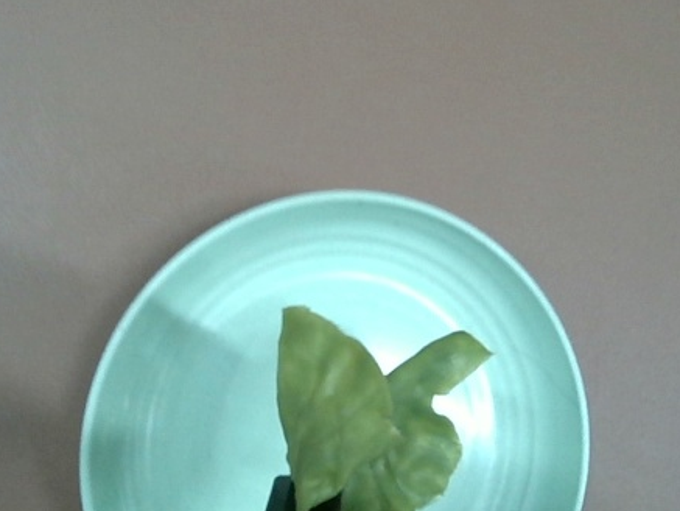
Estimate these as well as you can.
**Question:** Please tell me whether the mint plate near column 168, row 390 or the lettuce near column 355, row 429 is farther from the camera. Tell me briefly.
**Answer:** Looks like the mint plate.

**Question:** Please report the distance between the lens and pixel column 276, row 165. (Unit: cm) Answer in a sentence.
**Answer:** It's about 25.4 cm away.

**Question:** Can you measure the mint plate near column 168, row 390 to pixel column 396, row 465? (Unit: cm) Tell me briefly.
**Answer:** Roughly 10.9 cm.

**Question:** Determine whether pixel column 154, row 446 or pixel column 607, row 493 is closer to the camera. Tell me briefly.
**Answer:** pixel column 154, row 446

